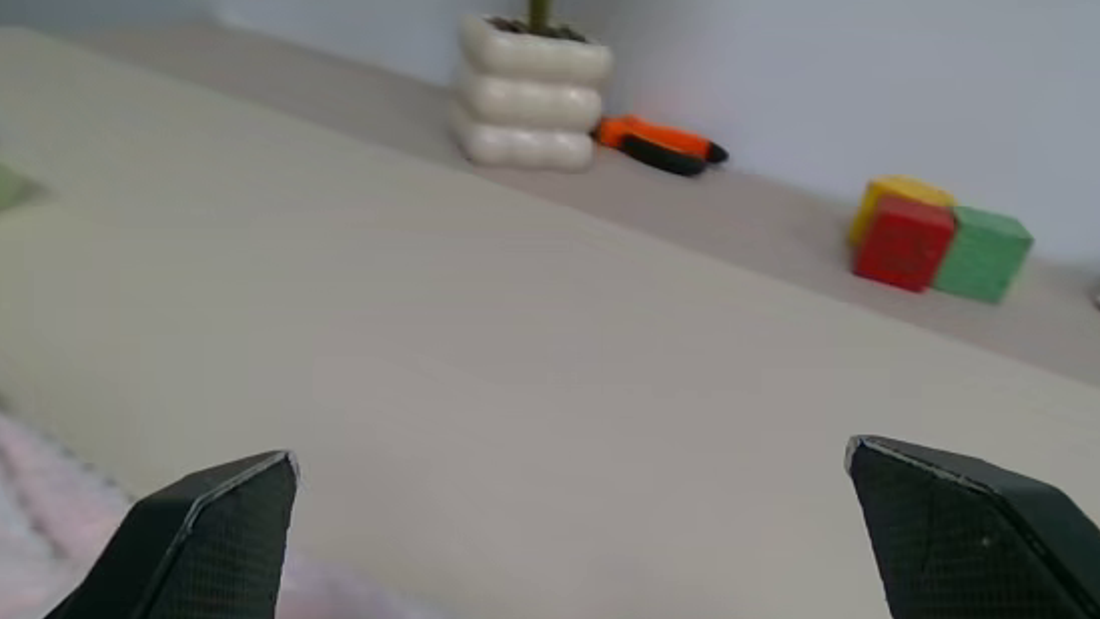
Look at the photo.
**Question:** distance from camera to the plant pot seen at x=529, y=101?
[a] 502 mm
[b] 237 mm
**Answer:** a

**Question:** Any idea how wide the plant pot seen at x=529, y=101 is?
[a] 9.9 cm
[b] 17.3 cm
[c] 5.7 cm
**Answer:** a

